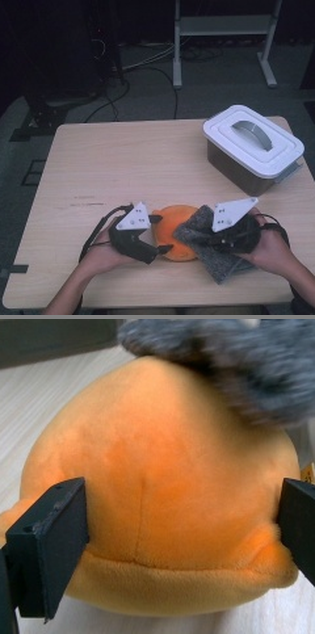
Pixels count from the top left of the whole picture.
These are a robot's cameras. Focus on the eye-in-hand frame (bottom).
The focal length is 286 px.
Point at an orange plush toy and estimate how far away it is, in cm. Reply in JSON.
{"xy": [155, 490], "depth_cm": 8.4}
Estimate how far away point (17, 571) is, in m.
0.063
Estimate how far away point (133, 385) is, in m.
0.089
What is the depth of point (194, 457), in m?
0.086
